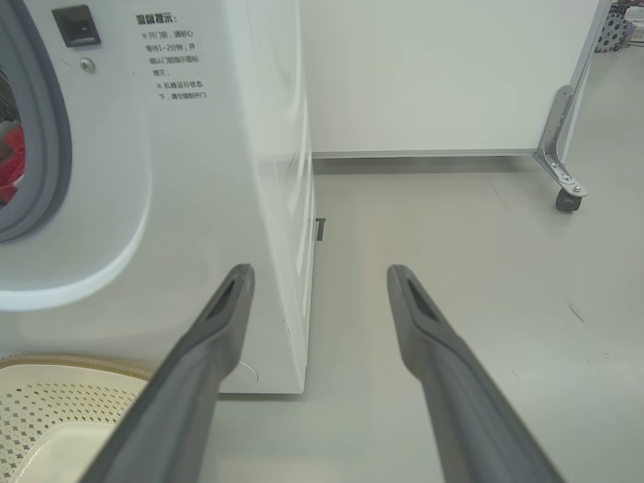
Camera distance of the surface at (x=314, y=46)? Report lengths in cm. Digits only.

75.2

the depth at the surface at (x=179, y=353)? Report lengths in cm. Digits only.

7.6

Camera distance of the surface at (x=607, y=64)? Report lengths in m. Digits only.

1.777

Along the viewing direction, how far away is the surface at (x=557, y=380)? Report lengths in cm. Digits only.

47.6

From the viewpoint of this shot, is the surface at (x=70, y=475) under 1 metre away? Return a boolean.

True

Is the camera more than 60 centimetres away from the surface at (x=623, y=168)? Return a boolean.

True

